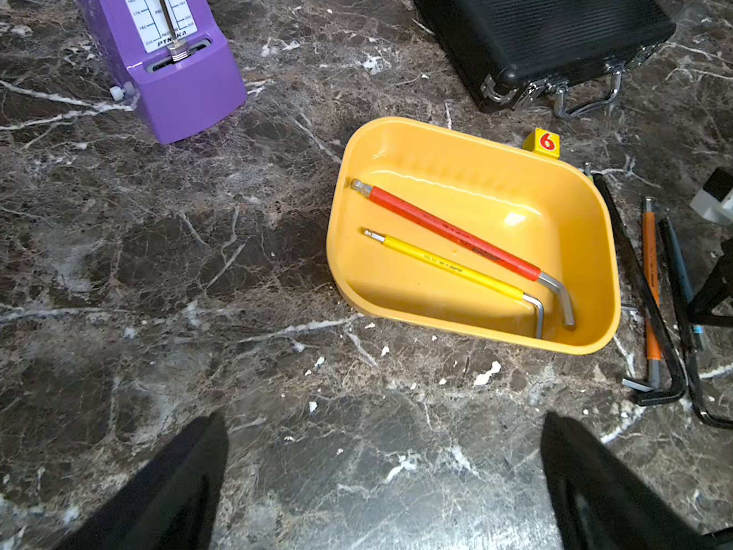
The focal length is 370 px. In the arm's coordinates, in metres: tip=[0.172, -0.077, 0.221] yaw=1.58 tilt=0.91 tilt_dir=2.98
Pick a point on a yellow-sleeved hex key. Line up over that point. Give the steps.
Yellow-sleeved hex key: pixel (446, 265)
Going straight down, the gripper lands at: (328, 413)
Gap right in the picture ≈ 0.097 m
Gap up in the picture ≈ 0.114 m
Picture right, in the arm's axes = (cos(yaw), sin(yaw)) = (cos(1.58), sin(1.58)) = (-0.009, 1.000)
Picture up, in the arm's axes = (-sin(yaw), cos(yaw)) = (-1.000, -0.009)
Move = gap right * picture right + gap up * picture up = 0.097 * (-0.009, 1.000) + 0.114 * (-1.000, -0.009) = (-0.115, 0.096) m
New position = tip + move = (0.172, -0.077) + (-0.115, 0.096) = (0.057, 0.019) m
Distance to move = sqrt((-0.115)^2 + 0.096^2) = 0.150 m
Lined up before the move (within 0.02 m)? 0.150 >= 0.02, so no
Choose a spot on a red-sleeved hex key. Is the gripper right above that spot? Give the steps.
Red-sleeved hex key: pixel (452, 234)
Going straight down, the gripper lands at: (328, 413)
Gap right in the picture ≈ 0.101 m
Gap up in the picture ≈ 0.140 m
Picture right, in the arm's axes = (cos(yaw), sin(yaw)) = (cos(1.58), sin(1.58)) = (-0.009, 1.000)
Picture up, in the arm's axes = (-sin(yaw), cos(yaw)) = (-1.000, -0.009)
Move = gap right * picture right + gap up * picture up = 0.101 * (-0.009, 1.000) + 0.140 * (-1.000, -0.009) = (-0.141, 0.100) m
New position = tip + move = (0.172, -0.077) + (-0.141, 0.100) = (0.031, 0.023) m
Distance to move = sqrt((-0.141)^2 + 0.100^2) = 0.173 m
Lined up (within 0.02 m)? 0.173 >= 0.02, so no
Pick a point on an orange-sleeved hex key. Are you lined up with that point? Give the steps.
Orange-sleeved hex key: pixel (649, 269)
Going straight down, the gripper lands at: (328, 413)
Gap right in the picture ≈ 0.322 m
Gap up in the picture ≈ 0.126 m
Picture right, in the arm's axes = (cos(yaw), sin(yaw)) = (cos(1.58), sin(1.58)) = (-0.009, 1.000)
Picture up, in the arm's axes = (-sin(yaw), cos(yaw)) = (-1.000, -0.009)
Move = gap right * picture right + gap up * picture up = 0.322 * (-0.009, 1.000) + 0.126 * (-1.000, -0.009) = (-0.129, 0.321) m
New position = tip + move = (0.172, -0.077) + (-0.129, 0.321) = (0.043, 0.244) m
Distance to move = sqrt((-0.129)^2 + 0.321^2) = 0.346 m
Lined up (within 0.02 m)? 0.346 >= 0.02, so no
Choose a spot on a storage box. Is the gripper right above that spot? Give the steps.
Storage box: pixel (492, 178)
Going straight down, the gripper lands at: (328, 413)
Gap right in the picture ≈ 0.144 m
Gap up in the picture ≈ 0.195 m
Picture right, in the arm's axes = (cos(yaw), sin(yaw)) = (cos(1.58), sin(1.58)) = (-0.009, 1.000)
Picture up, in the arm's axes = (-sin(yaw), cos(yaw)) = (-1.000, -0.009)
Move = gap right * picture right + gap up * picture up = 0.144 * (-0.009, 1.000) + 0.195 * (-1.000, -0.009) = (-0.196, 0.142) m
New position = tip + move = (0.172, -0.077) + (-0.196, 0.142) = (-0.024, 0.065) m
Distance to move = sqrt((-0.196)^2 + 0.142^2) = 0.242 m
Lined up (within 0.02 m)? 0.242 >= 0.02, so no
